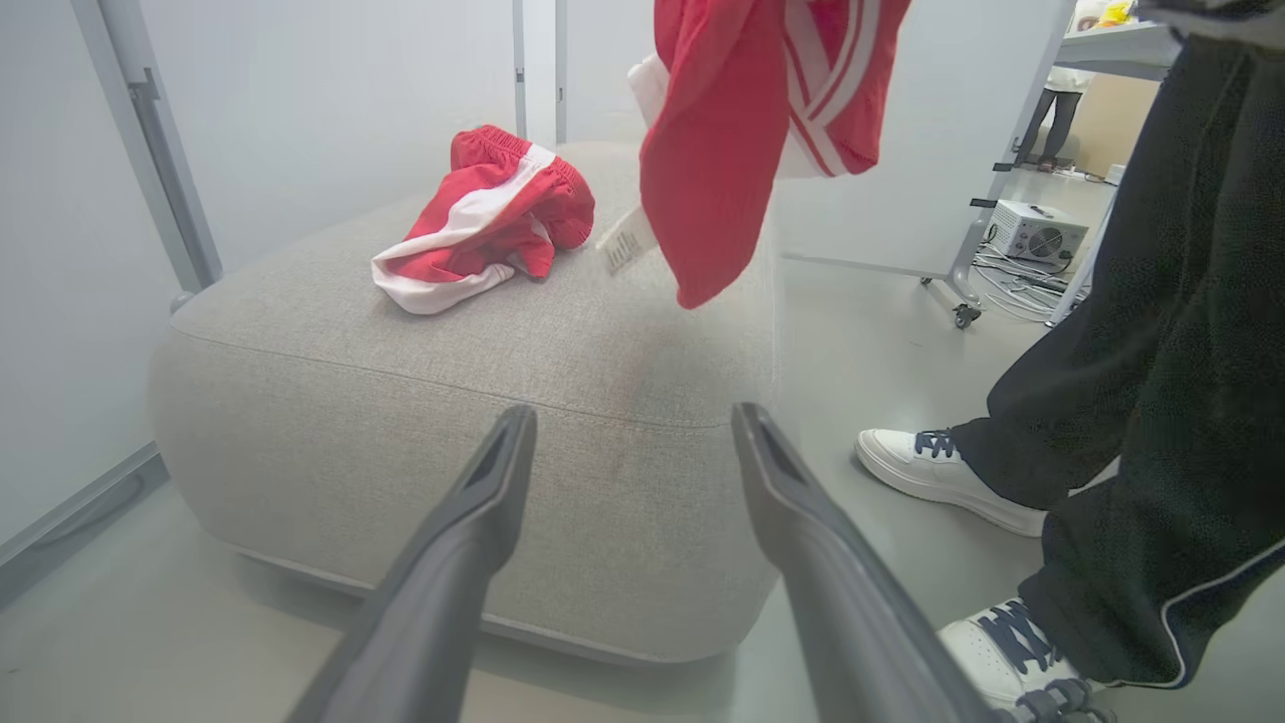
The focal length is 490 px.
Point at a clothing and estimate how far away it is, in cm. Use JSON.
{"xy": [510, 207], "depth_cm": 35.8}
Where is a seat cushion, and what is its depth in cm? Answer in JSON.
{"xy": [332, 395], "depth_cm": 33.2}
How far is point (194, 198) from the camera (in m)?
0.596
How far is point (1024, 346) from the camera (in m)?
1.121
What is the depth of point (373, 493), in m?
0.346
